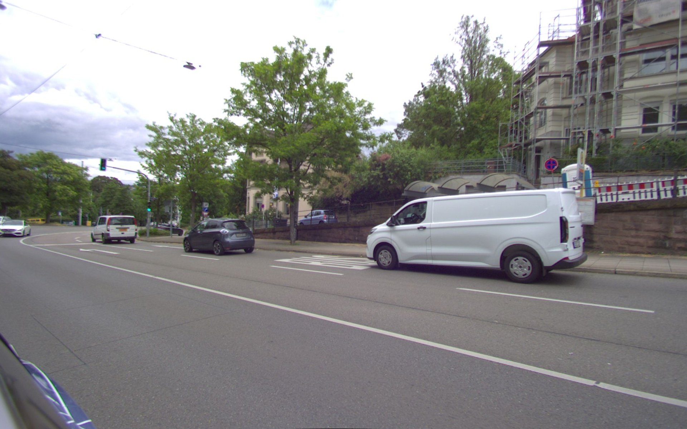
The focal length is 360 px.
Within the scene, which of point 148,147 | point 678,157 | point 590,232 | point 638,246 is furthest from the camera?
point 148,147

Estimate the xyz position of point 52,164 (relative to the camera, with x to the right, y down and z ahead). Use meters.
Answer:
(-47.01, -7.83, 58.70)

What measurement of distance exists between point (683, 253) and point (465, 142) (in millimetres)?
23176

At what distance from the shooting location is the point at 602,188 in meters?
19.2

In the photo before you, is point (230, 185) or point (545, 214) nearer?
point (545, 214)

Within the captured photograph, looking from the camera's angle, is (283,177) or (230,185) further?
(230,185)

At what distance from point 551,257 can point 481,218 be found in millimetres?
1600

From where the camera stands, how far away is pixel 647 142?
18562 mm

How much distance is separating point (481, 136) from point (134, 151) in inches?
1068

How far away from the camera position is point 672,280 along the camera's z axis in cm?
726

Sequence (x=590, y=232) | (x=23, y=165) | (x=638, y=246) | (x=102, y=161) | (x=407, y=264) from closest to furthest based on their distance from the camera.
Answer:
(x=590, y=232), (x=407, y=264), (x=638, y=246), (x=102, y=161), (x=23, y=165)

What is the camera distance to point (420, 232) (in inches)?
359

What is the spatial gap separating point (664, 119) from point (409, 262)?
762 inches

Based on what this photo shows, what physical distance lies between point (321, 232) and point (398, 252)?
37.3 feet

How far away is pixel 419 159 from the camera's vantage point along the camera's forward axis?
25.5 metres

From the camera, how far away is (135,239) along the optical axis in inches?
949

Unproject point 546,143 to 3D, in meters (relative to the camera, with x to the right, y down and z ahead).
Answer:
(14.21, -4.63, 24.39)

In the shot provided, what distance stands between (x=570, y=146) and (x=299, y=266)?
62.1 ft

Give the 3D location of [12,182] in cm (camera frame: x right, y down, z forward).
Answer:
(-4748, -434, 5199)

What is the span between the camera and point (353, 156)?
21.6 meters

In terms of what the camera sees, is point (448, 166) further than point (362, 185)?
Yes

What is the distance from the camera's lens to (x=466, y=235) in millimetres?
8309

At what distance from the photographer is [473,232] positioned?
8.20 meters
